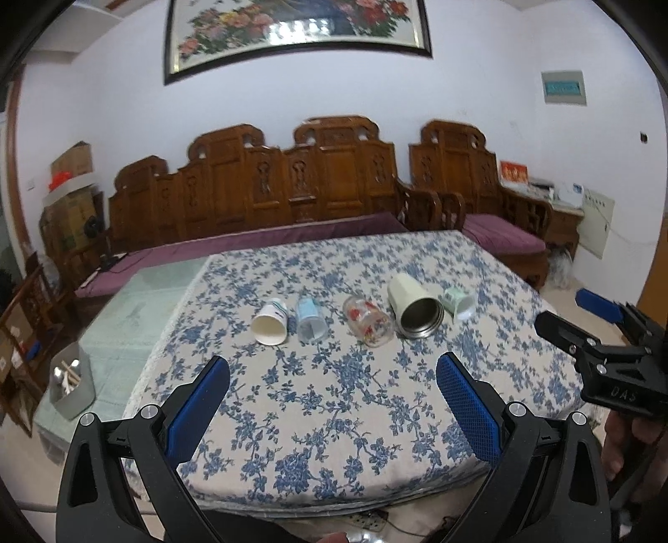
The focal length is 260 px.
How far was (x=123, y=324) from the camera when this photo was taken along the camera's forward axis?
0.552 metres

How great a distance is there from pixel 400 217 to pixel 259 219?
33.39 inches

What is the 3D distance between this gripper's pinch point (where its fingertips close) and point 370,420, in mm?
264

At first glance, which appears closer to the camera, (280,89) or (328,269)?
(328,269)

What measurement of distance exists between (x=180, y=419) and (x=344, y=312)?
1.489 ft

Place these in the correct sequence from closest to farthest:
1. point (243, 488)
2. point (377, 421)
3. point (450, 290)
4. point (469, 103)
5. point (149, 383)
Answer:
point (243, 488) < point (377, 421) < point (149, 383) < point (450, 290) < point (469, 103)

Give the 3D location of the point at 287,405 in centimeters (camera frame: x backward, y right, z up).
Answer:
(-35.9, -7.1, -18.7)

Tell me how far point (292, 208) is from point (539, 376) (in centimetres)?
145.0

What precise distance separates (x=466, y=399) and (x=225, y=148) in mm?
1698

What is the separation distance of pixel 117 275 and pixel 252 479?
1468 millimetres

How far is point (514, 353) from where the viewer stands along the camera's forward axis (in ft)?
1.299

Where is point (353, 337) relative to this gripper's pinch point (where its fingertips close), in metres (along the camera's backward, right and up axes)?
(-0.360, 0.038, -0.069)

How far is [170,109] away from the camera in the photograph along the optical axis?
1157 millimetres

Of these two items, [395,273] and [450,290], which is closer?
[450,290]

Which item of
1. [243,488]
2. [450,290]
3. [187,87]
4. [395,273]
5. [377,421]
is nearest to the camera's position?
[243,488]

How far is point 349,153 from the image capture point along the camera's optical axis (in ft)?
4.634

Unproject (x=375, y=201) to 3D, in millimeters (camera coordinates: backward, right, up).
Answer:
(-1503, 253, 507)

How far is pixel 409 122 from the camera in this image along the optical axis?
1366 millimetres

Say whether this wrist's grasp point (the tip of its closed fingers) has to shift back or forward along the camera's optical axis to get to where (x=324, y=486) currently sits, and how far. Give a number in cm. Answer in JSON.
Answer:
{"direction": "forward", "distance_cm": 11.7}

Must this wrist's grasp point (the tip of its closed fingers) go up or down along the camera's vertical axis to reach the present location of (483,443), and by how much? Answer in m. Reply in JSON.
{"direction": "down", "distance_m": 0.019}

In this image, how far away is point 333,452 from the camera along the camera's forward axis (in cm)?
29.1

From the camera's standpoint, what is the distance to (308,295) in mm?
619

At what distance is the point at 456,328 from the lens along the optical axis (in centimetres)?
48.3

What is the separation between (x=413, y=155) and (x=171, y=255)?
1598 millimetres

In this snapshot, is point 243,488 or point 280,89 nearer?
point 243,488

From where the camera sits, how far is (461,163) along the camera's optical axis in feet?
4.753

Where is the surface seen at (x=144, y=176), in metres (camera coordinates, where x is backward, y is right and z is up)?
(-1.314, -1.325, 0.751)
